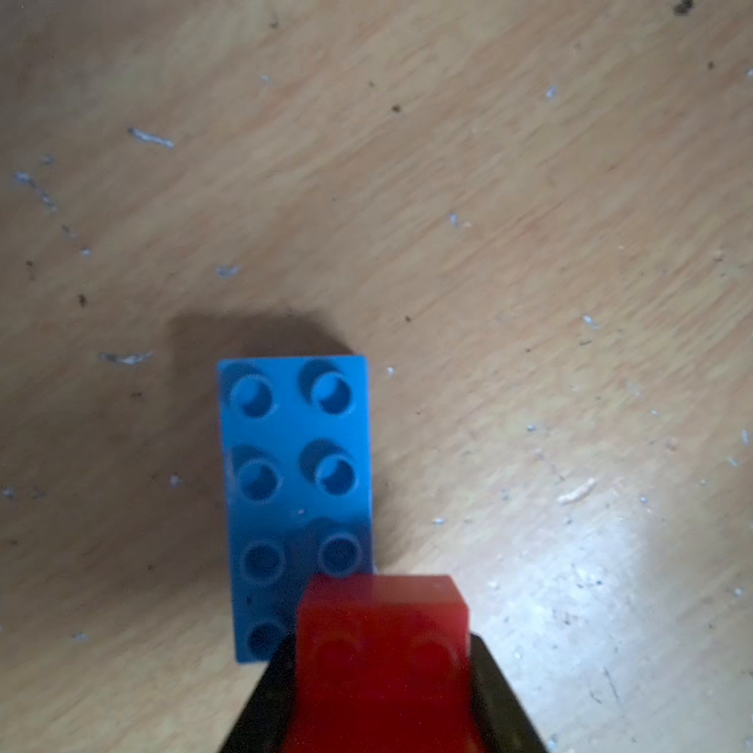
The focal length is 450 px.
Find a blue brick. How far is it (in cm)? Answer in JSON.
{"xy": [293, 402], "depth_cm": 9.3}
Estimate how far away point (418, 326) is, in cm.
11.4
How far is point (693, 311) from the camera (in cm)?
11.7
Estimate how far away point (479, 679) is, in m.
0.079
